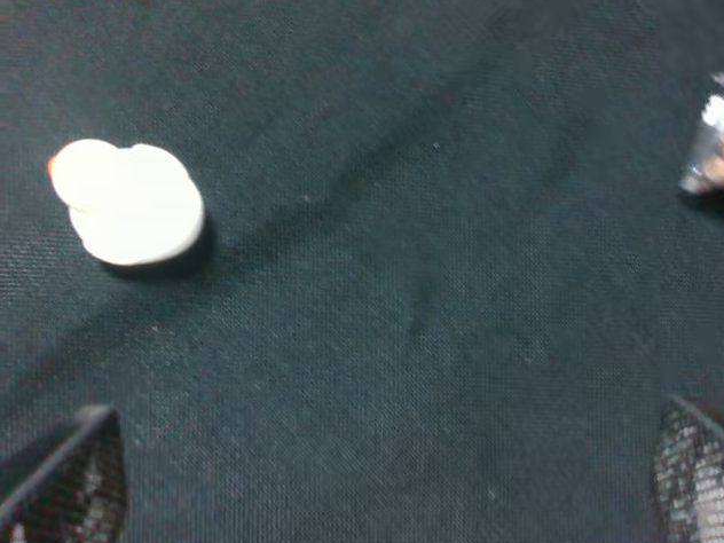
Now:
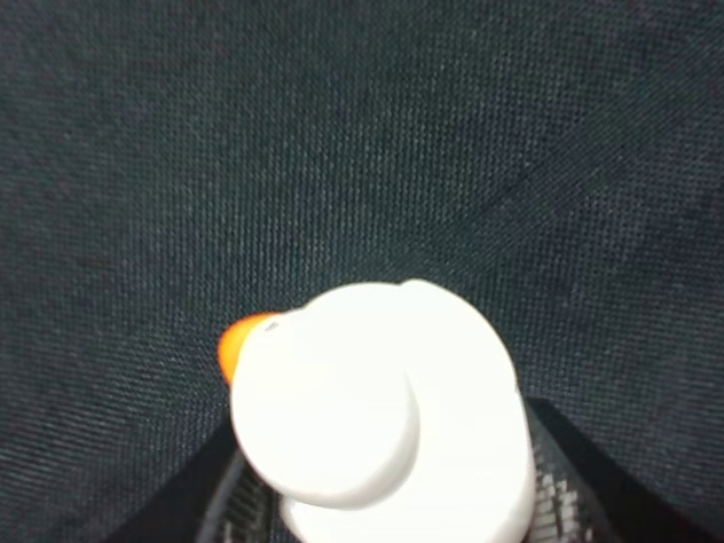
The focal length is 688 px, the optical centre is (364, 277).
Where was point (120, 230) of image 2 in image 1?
out of view
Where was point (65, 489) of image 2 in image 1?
out of view
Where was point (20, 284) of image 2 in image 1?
out of view
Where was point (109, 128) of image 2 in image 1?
out of view
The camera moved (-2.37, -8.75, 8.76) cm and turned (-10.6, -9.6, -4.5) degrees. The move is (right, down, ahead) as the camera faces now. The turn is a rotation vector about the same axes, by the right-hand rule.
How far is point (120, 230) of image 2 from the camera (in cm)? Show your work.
Same point in image 1: out of view, so can't triangulate
Depth by eye ≈ 19.1 cm
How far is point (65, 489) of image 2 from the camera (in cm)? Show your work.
Same point in image 1: out of view, so can't triangulate
Depth by eye ≈ 20.1 cm
